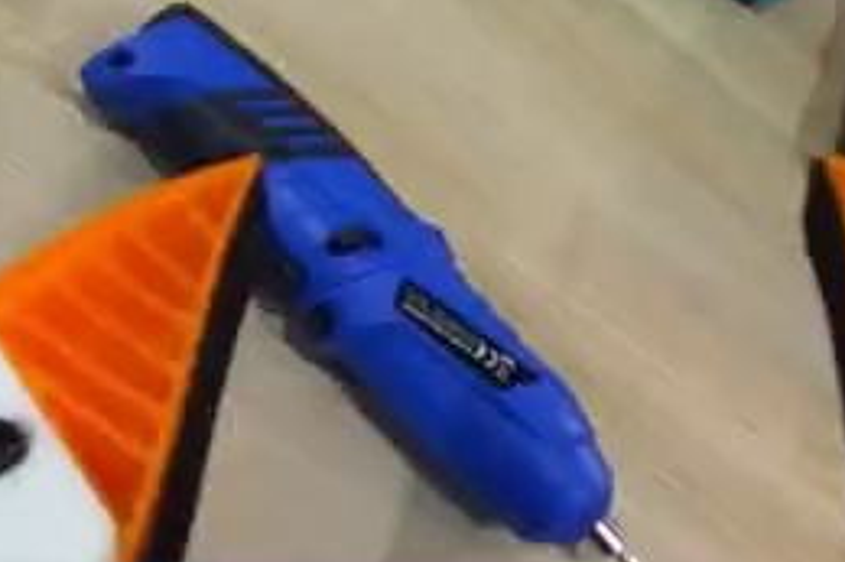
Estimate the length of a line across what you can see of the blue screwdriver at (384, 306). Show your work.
True size ≈ 23.1 cm
Edges: (118, 40), (623, 545)
Size in the image = √((623 − 118)² + (545 − 40)²) = 714 px
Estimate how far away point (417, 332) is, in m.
0.343
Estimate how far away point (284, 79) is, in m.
0.364
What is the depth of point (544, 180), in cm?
44.0
